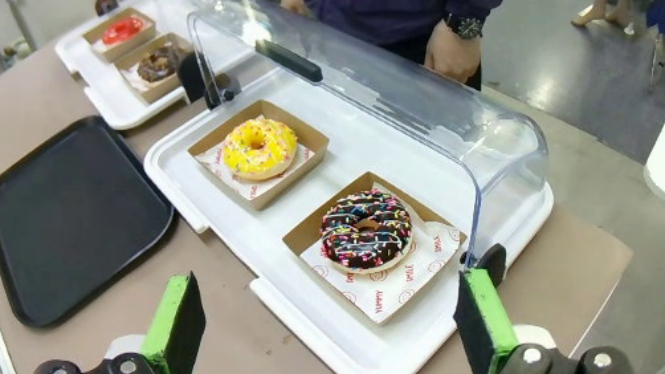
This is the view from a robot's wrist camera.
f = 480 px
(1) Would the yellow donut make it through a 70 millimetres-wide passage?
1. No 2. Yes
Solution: 1. No
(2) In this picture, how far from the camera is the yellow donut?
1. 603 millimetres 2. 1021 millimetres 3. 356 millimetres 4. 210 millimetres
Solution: 1. 603 millimetres
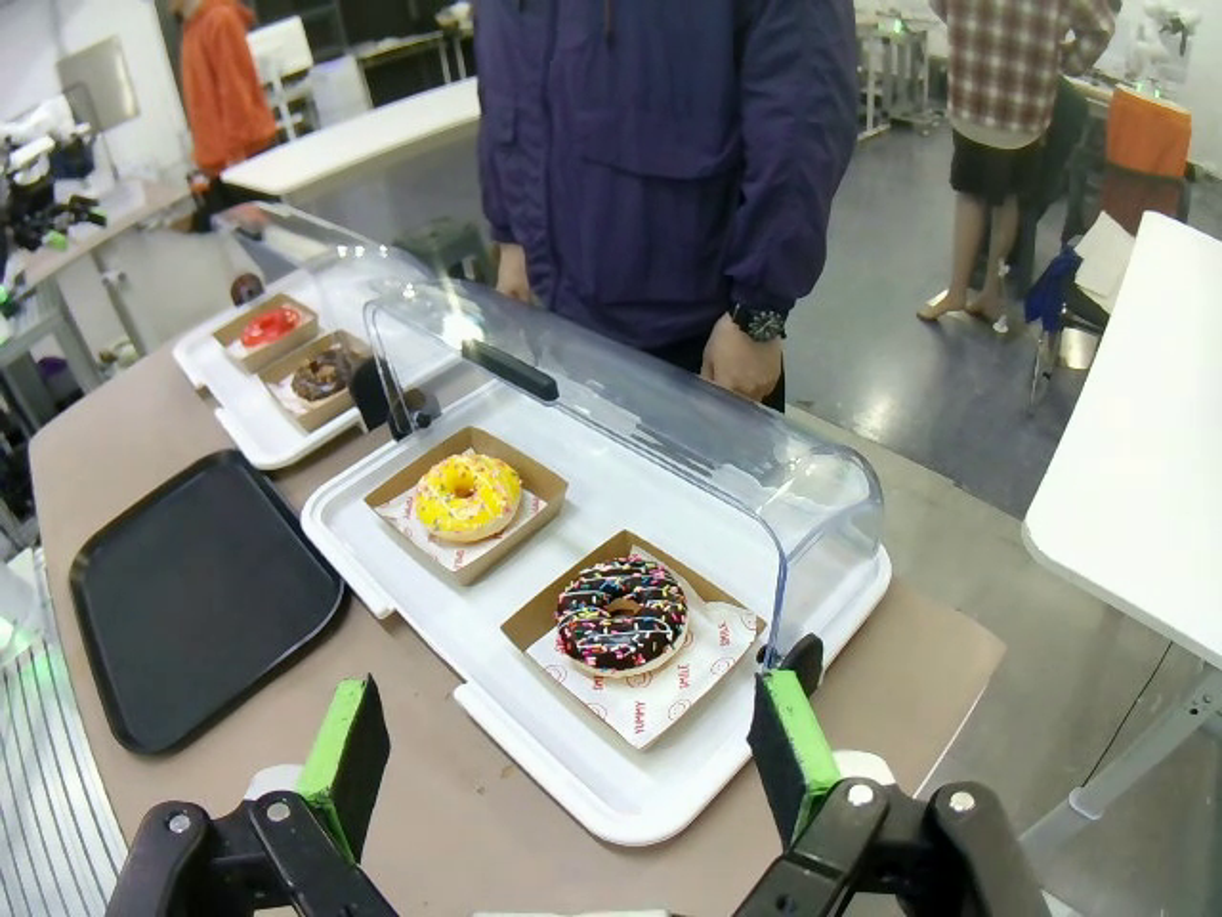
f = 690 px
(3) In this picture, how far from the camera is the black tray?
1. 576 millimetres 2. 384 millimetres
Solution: 1. 576 millimetres
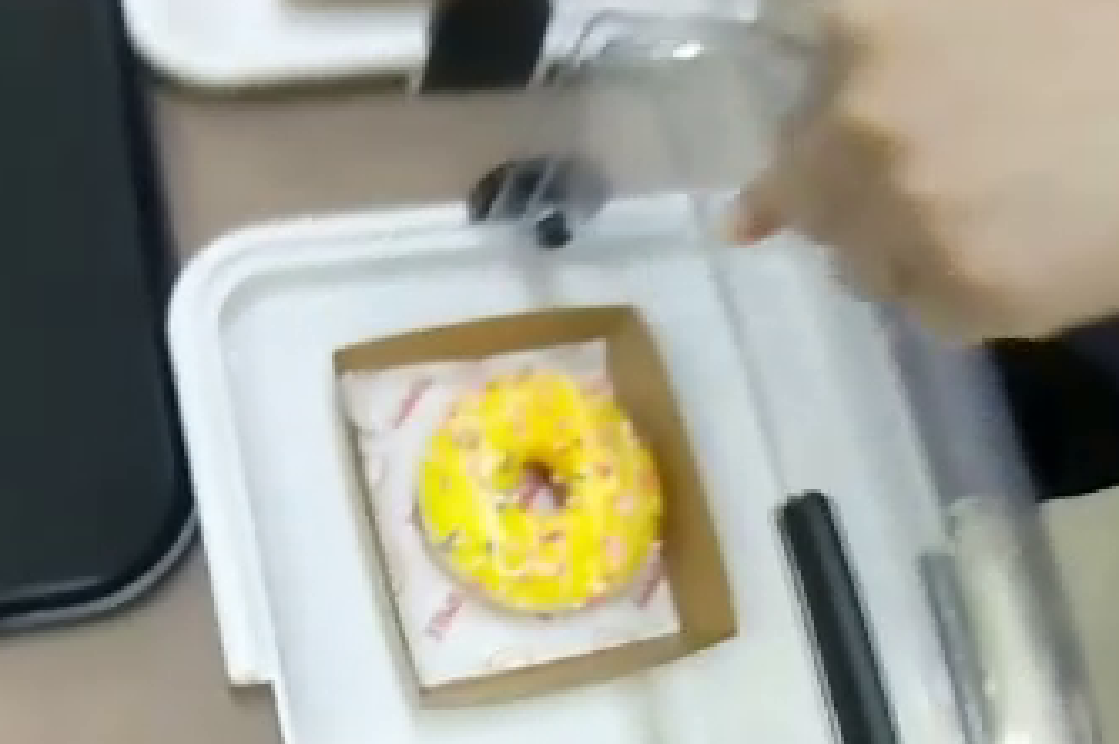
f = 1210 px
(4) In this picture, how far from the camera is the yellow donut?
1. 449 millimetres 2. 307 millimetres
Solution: 1. 449 millimetres
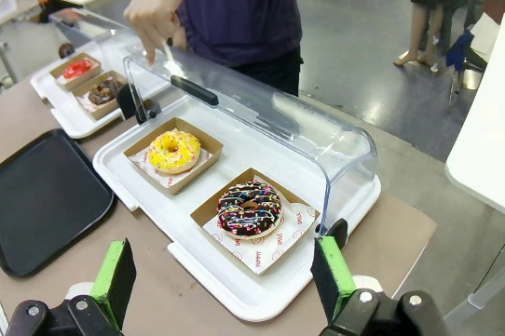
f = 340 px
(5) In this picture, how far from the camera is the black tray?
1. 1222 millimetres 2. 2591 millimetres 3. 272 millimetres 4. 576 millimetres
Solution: 4. 576 millimetres
